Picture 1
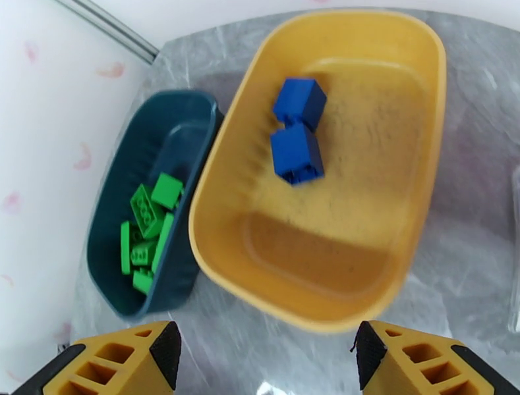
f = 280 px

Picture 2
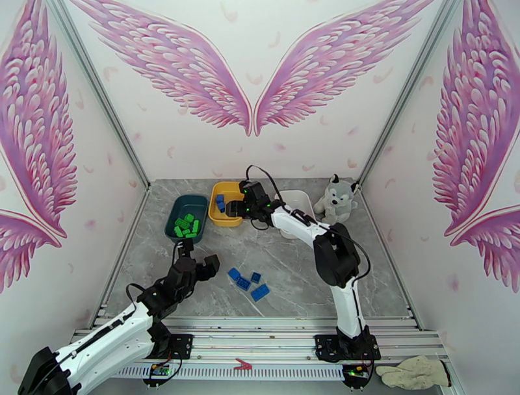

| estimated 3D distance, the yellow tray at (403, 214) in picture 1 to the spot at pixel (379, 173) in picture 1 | 1.5 inches |
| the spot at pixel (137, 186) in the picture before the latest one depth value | 13.6 inches |
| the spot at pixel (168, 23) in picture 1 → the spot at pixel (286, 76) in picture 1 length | 13.0 inches |
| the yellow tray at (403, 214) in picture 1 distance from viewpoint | 7.4 inches |
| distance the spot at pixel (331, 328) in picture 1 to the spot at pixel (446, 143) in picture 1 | 6.7 inches |
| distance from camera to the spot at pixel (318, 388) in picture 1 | 7.3 inches |
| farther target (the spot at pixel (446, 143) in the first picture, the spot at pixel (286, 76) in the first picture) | the spot at pixel (286, 76) in the first picture |
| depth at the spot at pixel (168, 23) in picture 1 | 16.5 inches |
